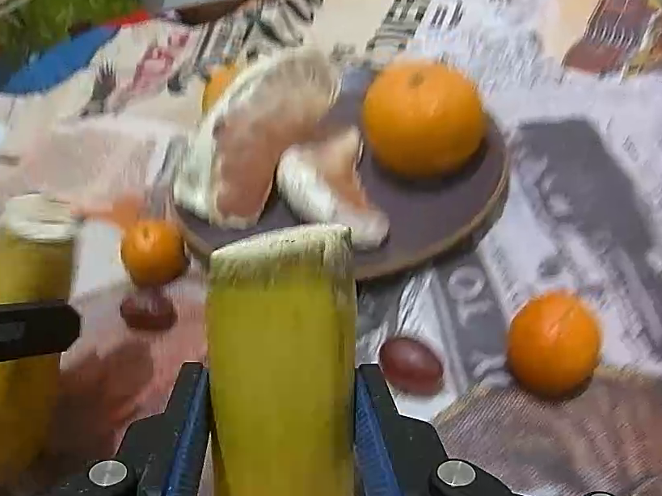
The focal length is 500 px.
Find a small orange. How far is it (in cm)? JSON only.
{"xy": [153, 253], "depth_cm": 24.7}
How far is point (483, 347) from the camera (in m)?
0.19
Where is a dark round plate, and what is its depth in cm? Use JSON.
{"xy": [436, 213], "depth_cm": 24.1}
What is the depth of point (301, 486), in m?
0.10
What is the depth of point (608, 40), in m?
0.36
